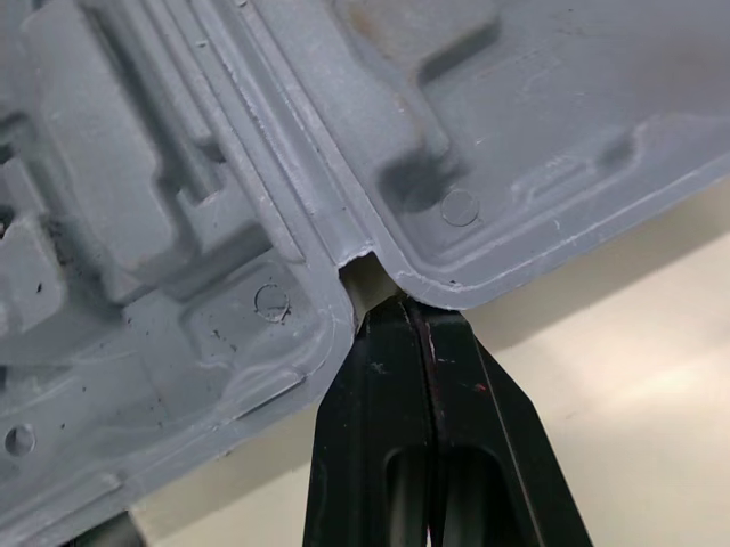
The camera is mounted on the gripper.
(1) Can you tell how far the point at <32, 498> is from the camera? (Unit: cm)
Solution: That's 9.2 cm.
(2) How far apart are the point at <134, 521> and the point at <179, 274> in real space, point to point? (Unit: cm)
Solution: About 6.1 cm.
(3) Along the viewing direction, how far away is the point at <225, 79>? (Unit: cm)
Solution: The depth is 8.9 cm.
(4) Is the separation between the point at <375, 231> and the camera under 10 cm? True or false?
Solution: true
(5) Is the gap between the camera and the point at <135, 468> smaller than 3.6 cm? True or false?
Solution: false
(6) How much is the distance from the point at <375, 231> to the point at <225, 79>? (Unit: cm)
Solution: Straight line: 4.4 cm.
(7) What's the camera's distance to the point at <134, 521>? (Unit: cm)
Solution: I'd say 10.5 cm.
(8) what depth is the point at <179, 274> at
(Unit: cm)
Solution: Roughly 9.6 cm.
